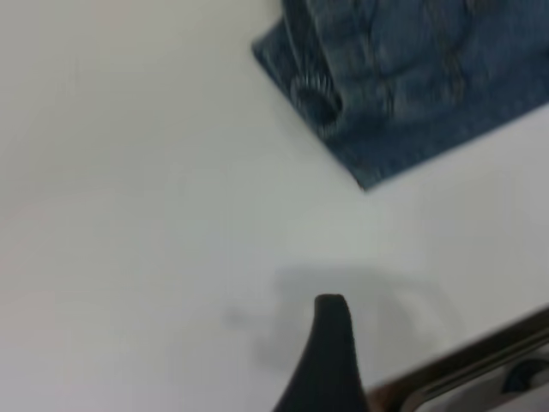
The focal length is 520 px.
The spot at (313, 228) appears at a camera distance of 17.6 inches.
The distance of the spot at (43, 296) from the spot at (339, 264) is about 10.1 inches.
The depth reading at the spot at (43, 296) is 18.0 inches.
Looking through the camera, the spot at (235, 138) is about 18.6 inches away.
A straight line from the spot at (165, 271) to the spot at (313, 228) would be 5.2 inches long.
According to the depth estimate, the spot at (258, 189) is 17.9 inches from the camera.
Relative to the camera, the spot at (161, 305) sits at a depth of 17.4 inches.
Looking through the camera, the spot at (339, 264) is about 17.4 inches away.
